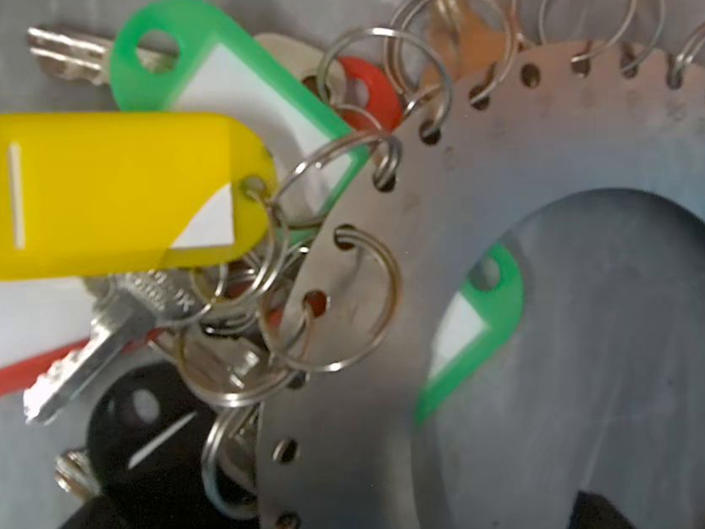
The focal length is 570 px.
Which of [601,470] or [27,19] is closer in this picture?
[27,19]

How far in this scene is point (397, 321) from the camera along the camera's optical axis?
0.101 meters

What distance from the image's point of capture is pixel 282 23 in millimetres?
102

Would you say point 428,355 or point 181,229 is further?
point 428,355

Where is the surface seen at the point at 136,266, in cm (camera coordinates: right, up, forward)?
(-3.2, 0.0, 8.4)

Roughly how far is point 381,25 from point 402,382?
0.206ft

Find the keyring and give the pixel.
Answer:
(651, 129)

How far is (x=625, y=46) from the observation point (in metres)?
0.109

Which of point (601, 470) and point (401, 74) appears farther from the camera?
point (601, 470)

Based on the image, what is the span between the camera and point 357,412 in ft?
0.333

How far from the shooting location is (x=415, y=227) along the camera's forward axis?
100mm

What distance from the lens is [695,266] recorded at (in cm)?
13.0

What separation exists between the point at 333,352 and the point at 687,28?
0.104 meters

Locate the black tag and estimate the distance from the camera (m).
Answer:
(168,481), 0.099 m

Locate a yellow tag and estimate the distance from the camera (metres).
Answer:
(88, 187), 0.079 metres

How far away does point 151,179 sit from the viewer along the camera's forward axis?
3.22 inches

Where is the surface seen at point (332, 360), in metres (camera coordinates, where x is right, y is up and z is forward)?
(-0.004, -0.014, 0.098)

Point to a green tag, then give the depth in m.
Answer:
(222, 68), 0.087 m

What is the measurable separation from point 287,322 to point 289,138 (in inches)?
1.11

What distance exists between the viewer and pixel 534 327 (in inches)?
4.76
